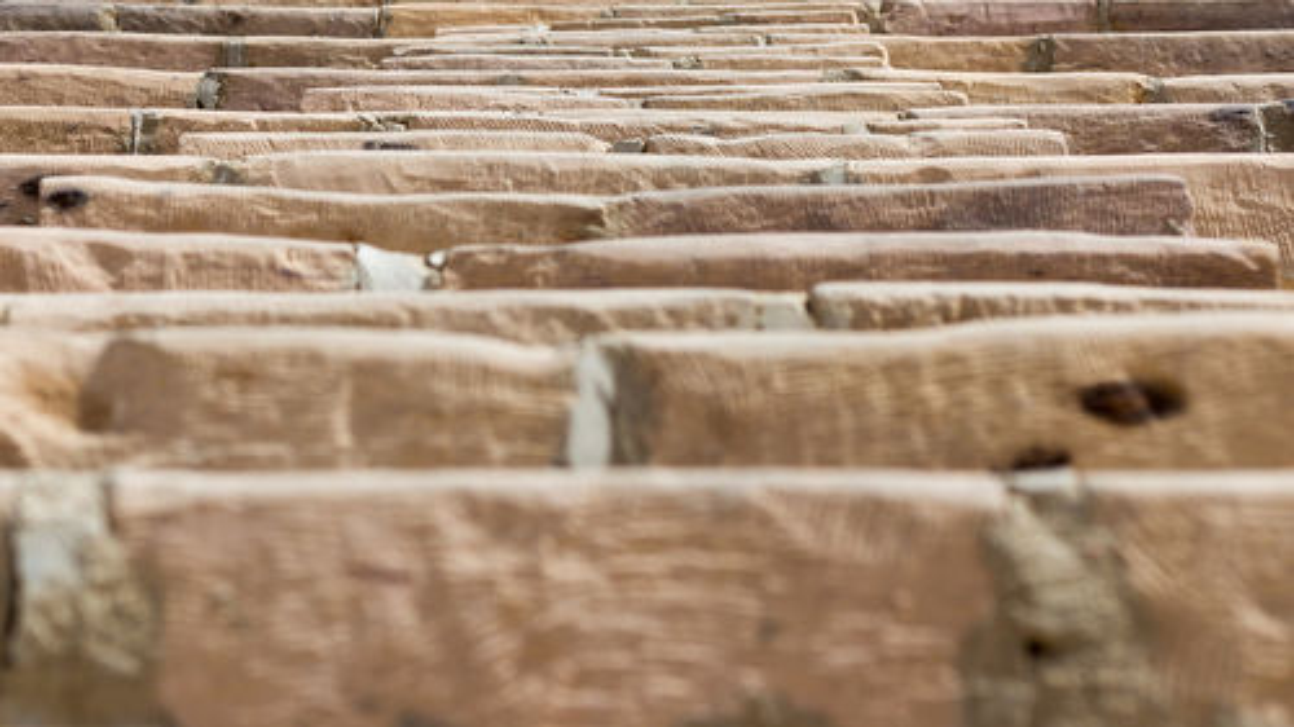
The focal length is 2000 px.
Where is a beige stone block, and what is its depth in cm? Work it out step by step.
Position in the image: (865, 257)
Edge pixels: (446, 265), (1277, 265)
Span in pixels = 1277 − 446 = 831 px
Physical span ≈ 140.0 cm
Distance = focal length × physical span / span in pixels = 2000 × 140.0 / 831 = 336.9 cm
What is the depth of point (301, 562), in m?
2.649
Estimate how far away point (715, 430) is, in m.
2.896
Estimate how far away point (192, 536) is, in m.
2.647
